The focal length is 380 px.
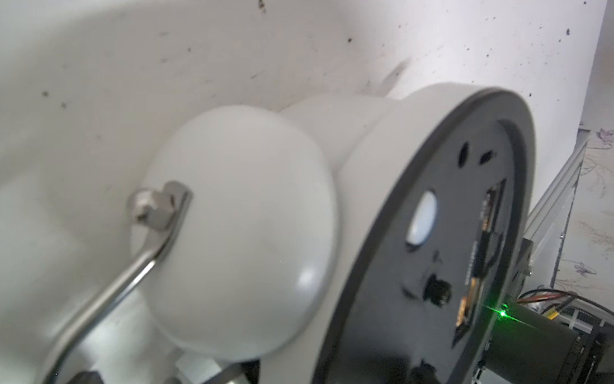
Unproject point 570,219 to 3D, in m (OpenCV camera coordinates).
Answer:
(0.395, 0.036, 0.642)

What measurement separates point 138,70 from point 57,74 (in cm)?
1.7

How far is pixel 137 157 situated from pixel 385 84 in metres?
0.105

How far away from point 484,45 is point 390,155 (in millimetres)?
176

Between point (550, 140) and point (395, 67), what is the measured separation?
0.322m

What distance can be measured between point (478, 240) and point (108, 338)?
110 millimetres

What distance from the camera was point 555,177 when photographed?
1.564ft

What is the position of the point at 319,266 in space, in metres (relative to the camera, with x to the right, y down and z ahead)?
(0.002, 0.013, 0.071)

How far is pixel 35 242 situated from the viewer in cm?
7.4

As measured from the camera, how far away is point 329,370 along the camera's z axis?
0.073m

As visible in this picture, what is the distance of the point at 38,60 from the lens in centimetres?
6.3

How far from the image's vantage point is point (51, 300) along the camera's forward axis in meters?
0.080

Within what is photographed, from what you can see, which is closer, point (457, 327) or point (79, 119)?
point (79, 119)

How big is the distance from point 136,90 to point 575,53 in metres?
0.428

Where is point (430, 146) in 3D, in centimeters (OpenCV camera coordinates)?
(2.4, -0.9, 8.0)

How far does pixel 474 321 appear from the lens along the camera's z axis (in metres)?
0.152

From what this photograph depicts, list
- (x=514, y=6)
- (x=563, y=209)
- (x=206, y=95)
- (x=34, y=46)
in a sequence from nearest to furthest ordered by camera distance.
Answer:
(x=34, y=46) → (x=206, y=95) → (x=514, y=6) → (x=563, y=209)

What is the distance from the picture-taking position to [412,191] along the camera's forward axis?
78mm

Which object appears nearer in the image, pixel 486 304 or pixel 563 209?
pixel 486 304

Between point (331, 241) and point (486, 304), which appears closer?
point (331, 241)

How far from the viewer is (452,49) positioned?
192mm

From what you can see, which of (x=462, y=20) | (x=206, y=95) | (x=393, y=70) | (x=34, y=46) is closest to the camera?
(x=34, y=46)

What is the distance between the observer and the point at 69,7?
64mm
